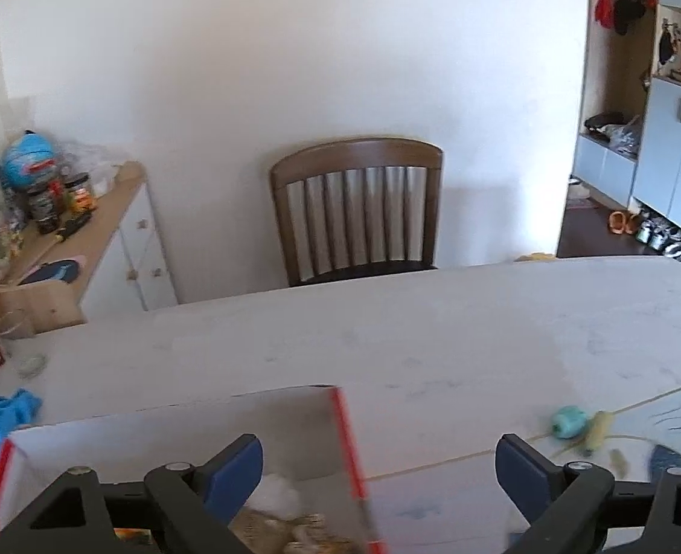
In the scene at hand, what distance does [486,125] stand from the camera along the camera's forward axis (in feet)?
4.06

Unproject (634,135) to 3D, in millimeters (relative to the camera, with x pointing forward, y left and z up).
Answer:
(2309, -1806, 960)

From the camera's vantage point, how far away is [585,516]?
0.07m

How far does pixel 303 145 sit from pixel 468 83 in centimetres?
49.1

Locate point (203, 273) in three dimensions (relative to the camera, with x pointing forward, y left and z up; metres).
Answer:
(1.288, 0.403, 0.015)

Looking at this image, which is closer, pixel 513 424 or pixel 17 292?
pixel 513 424

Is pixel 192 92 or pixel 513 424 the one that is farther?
pixel 192 92

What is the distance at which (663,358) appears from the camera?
1.459 feet

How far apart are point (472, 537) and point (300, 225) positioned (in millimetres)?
982

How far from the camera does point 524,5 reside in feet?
3.44

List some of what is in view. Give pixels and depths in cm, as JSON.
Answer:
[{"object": "red-edged box", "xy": [349, 450], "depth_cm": 26.2}]

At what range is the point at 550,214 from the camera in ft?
4.74

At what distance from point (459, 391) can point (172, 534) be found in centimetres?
40.3

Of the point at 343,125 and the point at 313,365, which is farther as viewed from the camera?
the point at 343,125

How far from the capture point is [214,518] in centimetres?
7.6

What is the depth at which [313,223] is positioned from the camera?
3.934ft

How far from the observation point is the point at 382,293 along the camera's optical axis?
590mm

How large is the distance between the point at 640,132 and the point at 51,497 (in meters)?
3.07
